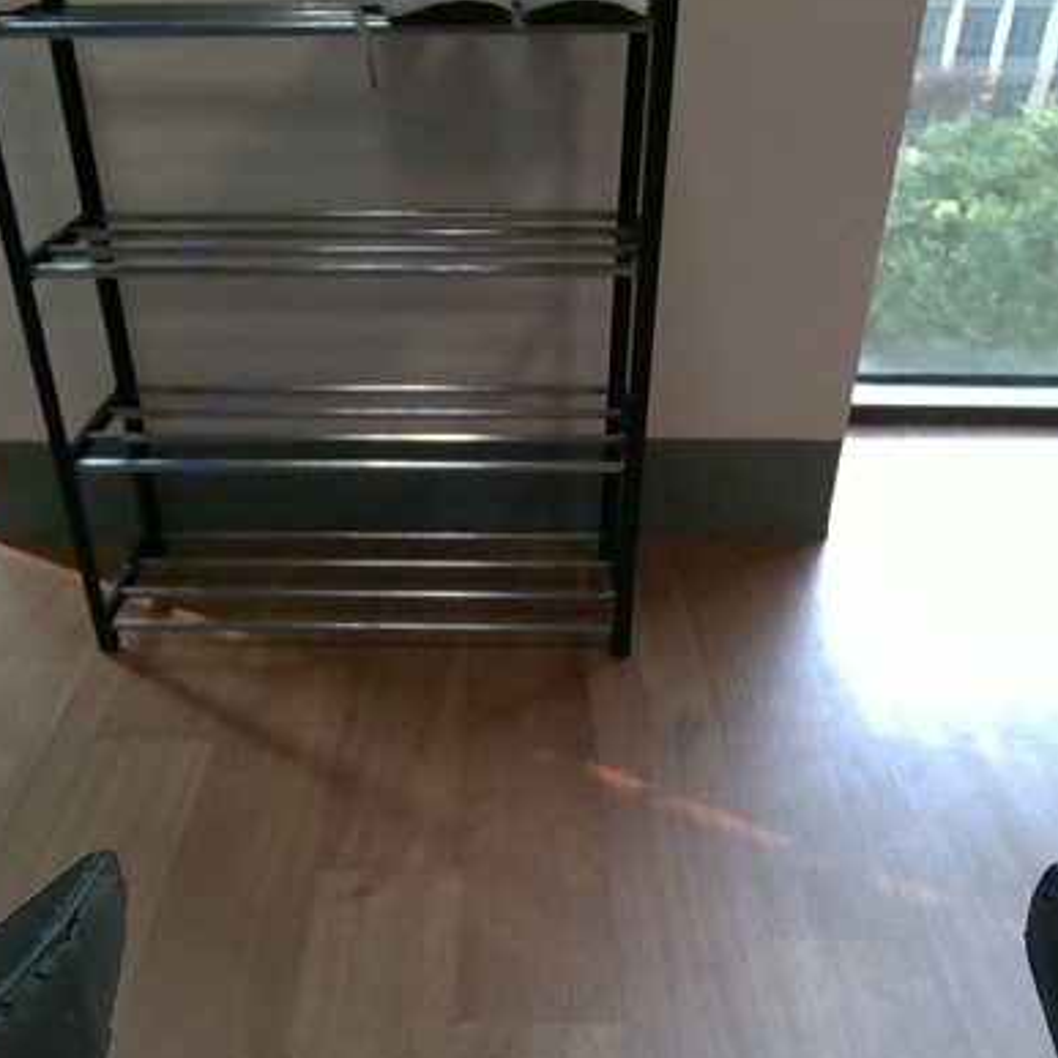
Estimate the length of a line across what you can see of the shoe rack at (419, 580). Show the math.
Physical size ≈ 53.4 cm
Edges: (20, 317), (654, 317)
Size in the image = 654 − 20 = 634 px
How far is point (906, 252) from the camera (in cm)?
146.5
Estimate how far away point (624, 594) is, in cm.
102.8
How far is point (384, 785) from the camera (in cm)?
87.3
